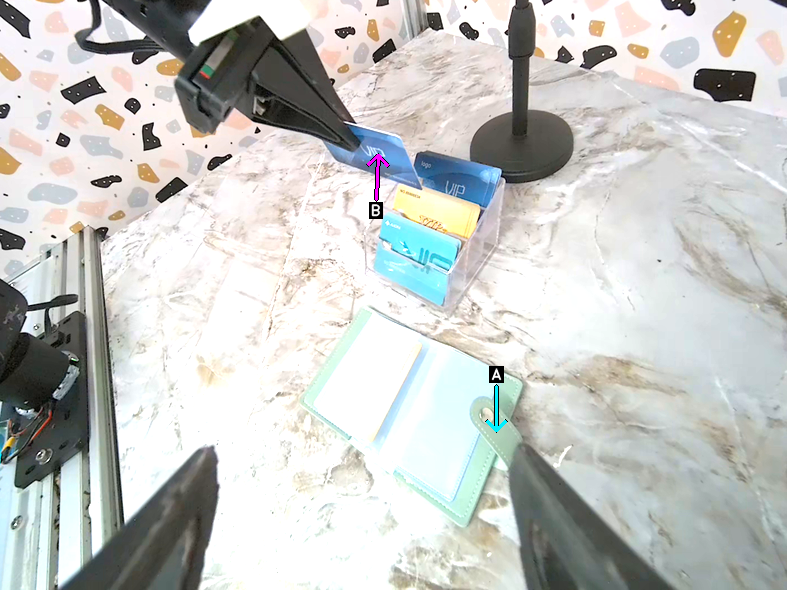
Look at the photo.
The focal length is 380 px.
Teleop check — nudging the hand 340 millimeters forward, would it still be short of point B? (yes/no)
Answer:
no
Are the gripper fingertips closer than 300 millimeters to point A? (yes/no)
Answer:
yes
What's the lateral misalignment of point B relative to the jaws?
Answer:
Just about 13 millimeters to the right.
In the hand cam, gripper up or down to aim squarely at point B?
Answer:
Move the hand up.
